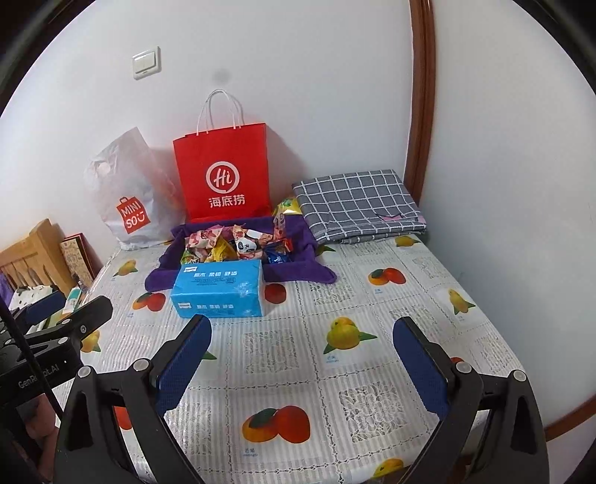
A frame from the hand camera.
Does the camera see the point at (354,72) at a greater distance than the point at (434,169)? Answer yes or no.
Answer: No
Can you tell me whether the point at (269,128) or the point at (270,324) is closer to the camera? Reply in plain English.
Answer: That would be the point at (270,324).
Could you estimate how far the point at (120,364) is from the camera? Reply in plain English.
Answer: Roughly 25.9 centimetres.
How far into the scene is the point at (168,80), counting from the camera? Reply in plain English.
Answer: Somewhere near 40.6 centimetres.
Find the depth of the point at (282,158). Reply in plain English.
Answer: The camera is 61.9 centimetres from the point at (282,158).
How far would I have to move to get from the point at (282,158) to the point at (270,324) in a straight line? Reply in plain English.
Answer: About 46.9 centimetres, straight-line.
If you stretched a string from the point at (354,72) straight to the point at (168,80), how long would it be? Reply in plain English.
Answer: roughly 51.4 centimetres
